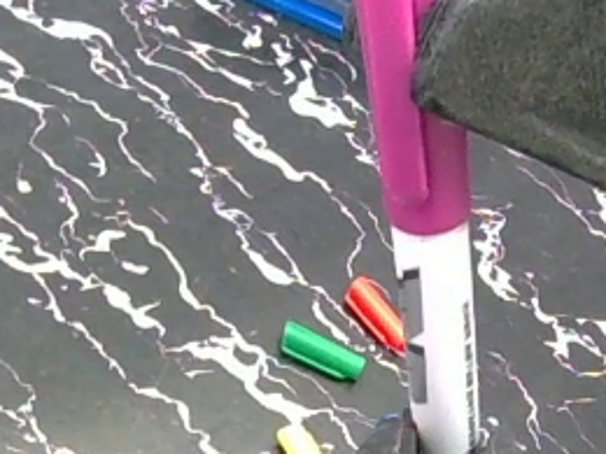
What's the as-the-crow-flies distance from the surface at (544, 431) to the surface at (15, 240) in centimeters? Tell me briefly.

About 26.4 centimetres.

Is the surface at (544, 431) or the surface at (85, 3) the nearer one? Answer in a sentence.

The surface at (544, 431) is closest.

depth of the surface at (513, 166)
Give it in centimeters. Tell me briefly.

Maybe 56.2 centimetres.

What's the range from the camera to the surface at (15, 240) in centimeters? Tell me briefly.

44.4 centimetres from the camera.

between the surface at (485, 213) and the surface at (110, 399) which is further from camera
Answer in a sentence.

The more distant is the surface at (485, 213).

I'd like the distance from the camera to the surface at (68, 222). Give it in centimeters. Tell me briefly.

Estimated at 45.7 centimetres.

